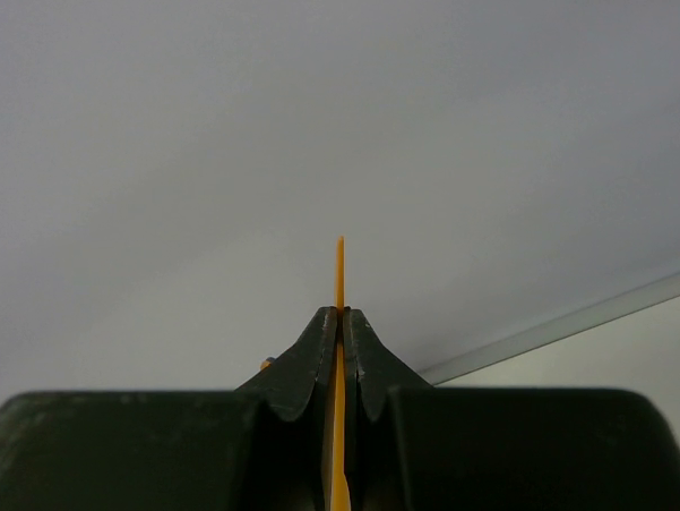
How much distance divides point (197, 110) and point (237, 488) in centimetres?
30.8

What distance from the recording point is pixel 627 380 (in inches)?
12.80

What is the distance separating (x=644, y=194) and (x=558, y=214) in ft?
0.211

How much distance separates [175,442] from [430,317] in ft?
1.303

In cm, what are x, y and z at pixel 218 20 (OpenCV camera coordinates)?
(-7.4, -14.3, 27.0)

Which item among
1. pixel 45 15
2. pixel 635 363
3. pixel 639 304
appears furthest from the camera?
pixel 639 304

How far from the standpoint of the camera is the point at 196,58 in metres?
0.282

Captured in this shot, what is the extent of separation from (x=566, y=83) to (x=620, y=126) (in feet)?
0.180

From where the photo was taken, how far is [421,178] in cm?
33.3

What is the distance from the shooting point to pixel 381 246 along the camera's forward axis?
1.208ft

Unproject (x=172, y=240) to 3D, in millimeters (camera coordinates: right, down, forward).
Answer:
(-137, -12, 364)

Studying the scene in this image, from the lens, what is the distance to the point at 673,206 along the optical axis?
34.5 cm

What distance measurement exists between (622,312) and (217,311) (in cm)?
35.4

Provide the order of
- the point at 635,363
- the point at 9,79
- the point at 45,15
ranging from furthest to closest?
1. the point at 635,363
2. the point at 9,79
3. the point at 45,15

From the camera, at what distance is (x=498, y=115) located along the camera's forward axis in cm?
30.5

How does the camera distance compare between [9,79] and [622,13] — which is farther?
[9,79]

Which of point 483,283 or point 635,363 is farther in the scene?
point 483,283

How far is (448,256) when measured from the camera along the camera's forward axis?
14.75 inches

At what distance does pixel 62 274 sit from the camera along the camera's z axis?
383 millimetres

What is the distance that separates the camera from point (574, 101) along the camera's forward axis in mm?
299

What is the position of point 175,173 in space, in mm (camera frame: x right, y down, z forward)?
(-121, -60, 329)

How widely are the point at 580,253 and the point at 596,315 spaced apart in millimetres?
62

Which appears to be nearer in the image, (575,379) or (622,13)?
(622,13)
